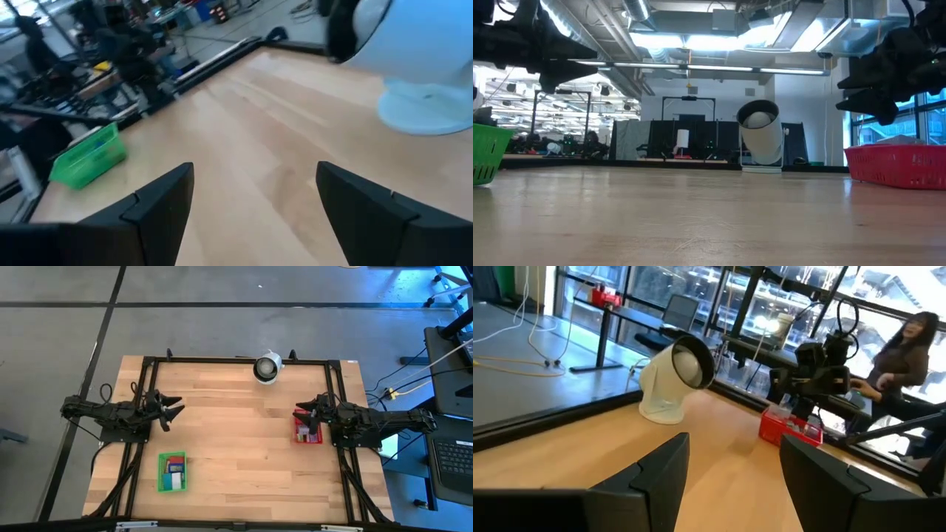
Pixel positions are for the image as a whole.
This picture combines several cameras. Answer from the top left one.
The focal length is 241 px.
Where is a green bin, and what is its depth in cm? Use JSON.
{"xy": [89, 160], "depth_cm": 49.7}
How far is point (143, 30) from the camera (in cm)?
51.4
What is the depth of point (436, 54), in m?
0.201
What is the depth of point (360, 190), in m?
0.076
